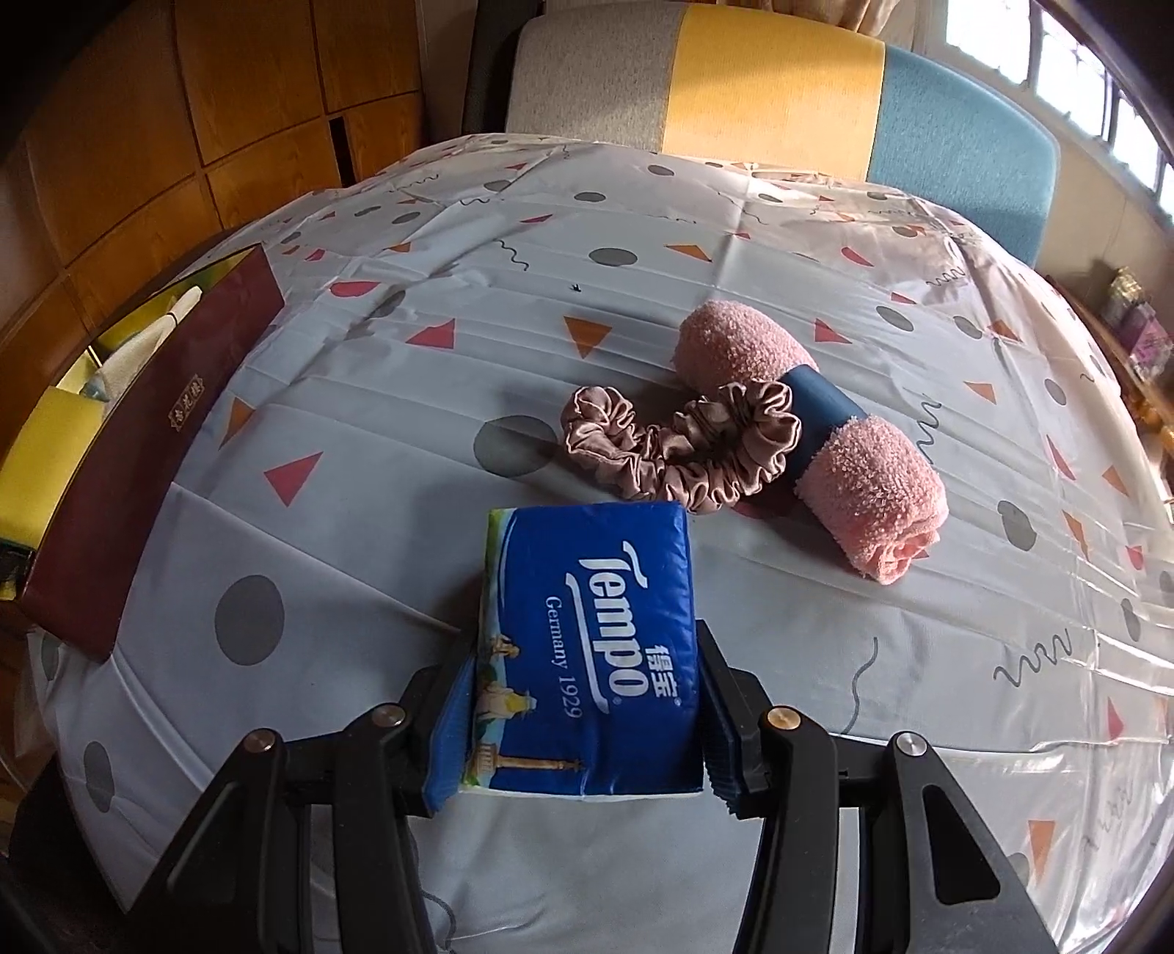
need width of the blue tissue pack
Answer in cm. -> 4.9 cm
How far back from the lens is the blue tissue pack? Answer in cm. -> 9.1 cm
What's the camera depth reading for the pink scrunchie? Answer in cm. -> 14.2 cm
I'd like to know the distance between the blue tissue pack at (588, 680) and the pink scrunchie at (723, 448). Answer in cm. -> 8.8 cm
